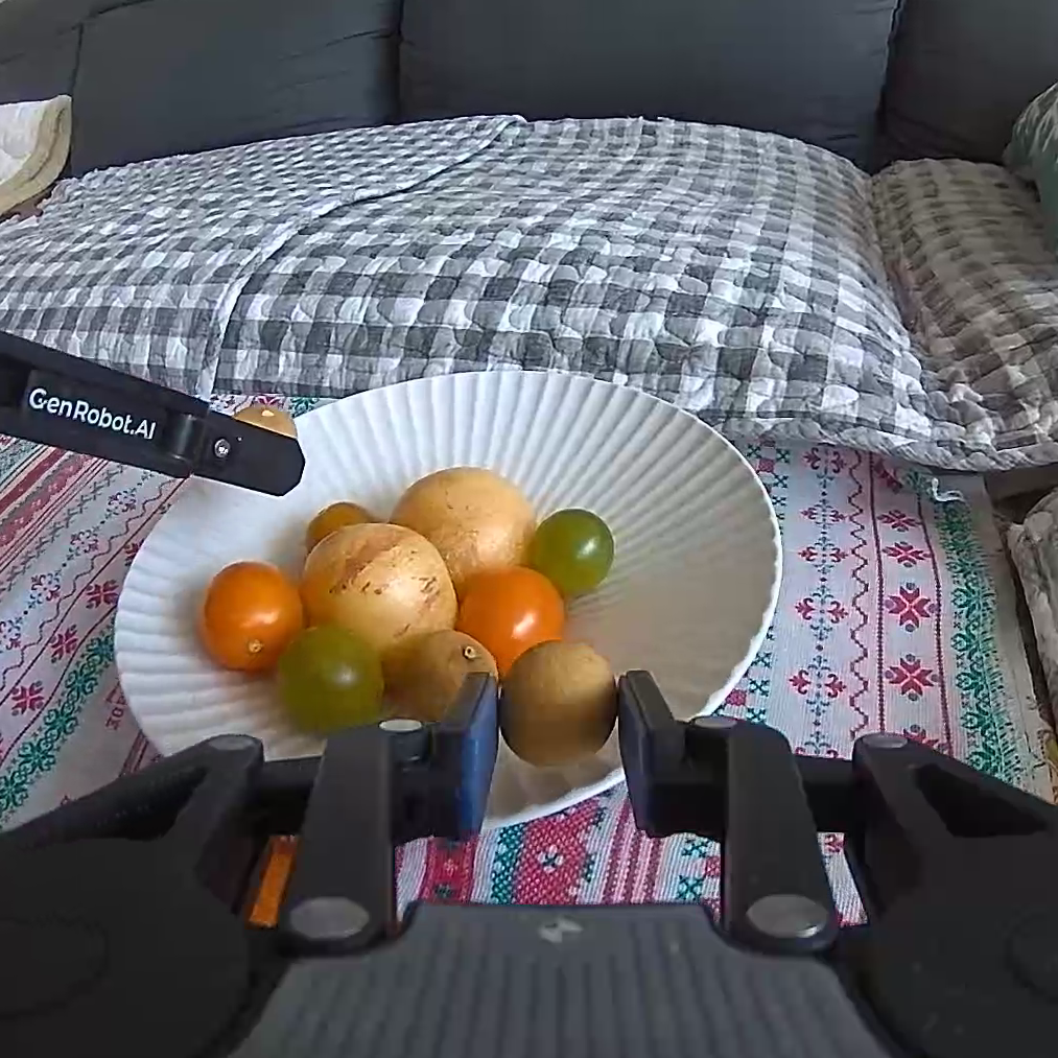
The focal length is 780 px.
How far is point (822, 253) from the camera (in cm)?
41.1
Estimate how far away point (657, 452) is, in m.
0.279
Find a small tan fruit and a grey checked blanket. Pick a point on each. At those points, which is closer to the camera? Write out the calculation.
Small tan fruit: pixel (559, 689), depth ~ 13.7 cm
Grey checked blanket: pixel (750, 280), depth ~ 35.8 cm
Depths: 13.7 < 35.8
Closer: small tan fruit
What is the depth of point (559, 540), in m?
0.241
